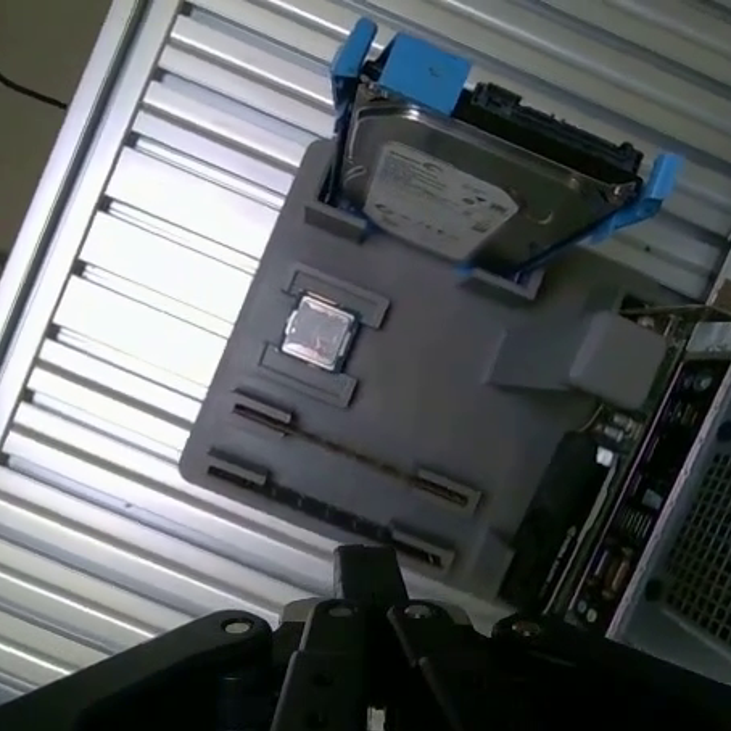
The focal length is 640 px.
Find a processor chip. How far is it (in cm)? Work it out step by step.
Location: (321, 329)
Opposite edges: (287, 319), (348, 344)
Size in pixels = sqrt((348 - 287)^2 + (344 - 319)^2) = 66 px
True size ≈ 3.6 cm
Distance from the camera = focal length * true size / size in pixels = 640 * 3.6 / 66 = 34.9 cm
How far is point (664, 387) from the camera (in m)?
0.360
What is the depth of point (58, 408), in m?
0.364
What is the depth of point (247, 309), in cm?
35.4
